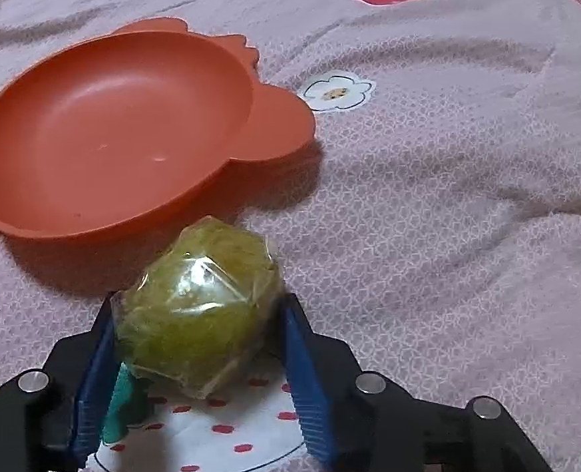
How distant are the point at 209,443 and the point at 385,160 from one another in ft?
0.371

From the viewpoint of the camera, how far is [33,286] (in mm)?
129

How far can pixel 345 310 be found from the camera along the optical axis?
127mm

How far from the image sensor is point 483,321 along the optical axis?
12.6 cm

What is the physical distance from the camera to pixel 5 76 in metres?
0.207

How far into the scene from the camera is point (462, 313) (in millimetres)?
127

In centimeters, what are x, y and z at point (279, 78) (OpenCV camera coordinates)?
(-0.3, -7.6, 18.9)

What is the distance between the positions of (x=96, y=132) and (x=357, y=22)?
0.524ft

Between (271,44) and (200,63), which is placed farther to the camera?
(271,44)

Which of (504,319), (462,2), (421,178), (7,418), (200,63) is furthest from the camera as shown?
(462,2)

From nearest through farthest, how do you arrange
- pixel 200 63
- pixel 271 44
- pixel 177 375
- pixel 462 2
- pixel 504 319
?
pixel 177 375
pixel 504 319
pixel 200 63
pixel 271 44
pixel 462 2

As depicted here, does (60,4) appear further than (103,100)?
Yes

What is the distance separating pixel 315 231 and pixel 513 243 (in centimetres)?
8.1

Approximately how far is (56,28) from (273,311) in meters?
0.257

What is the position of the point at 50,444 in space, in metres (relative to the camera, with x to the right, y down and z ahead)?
(-0.041, 0.040, 0.059)

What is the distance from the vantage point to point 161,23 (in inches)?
8.22

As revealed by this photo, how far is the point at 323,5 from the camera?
23.8 centimetres

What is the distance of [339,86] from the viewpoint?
0.184m

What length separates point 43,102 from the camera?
181 millimetres

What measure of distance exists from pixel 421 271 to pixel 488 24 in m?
0.198

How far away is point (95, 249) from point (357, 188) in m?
0.097

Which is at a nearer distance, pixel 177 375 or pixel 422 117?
pixel 177 375

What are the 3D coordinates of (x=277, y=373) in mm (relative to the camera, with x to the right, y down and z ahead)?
(-3, 40, 116)
